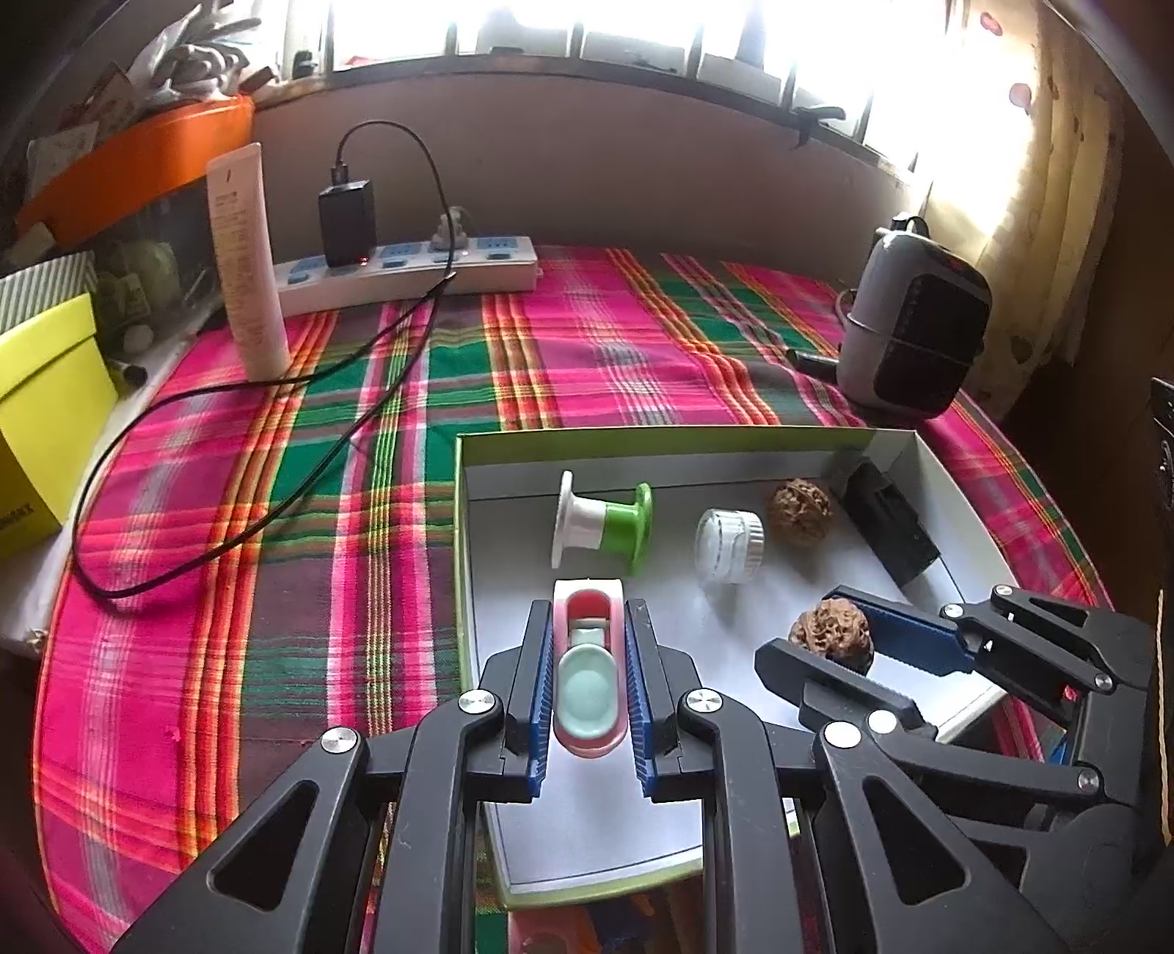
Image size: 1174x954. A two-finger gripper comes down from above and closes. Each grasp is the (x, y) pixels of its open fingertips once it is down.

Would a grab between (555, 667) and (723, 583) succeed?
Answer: No

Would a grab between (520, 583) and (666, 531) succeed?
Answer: Yes

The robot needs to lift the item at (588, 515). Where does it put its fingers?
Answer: [[537, 544], [655, 558]]

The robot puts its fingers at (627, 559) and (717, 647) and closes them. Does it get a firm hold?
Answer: No

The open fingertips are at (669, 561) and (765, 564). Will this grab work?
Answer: Yes

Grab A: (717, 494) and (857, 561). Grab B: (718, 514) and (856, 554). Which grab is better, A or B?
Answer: B

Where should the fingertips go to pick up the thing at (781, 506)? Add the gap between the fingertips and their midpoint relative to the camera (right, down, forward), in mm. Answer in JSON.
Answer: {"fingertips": [[738, 509], [839, 536]], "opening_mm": 52, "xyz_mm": [91, 11, 188]}

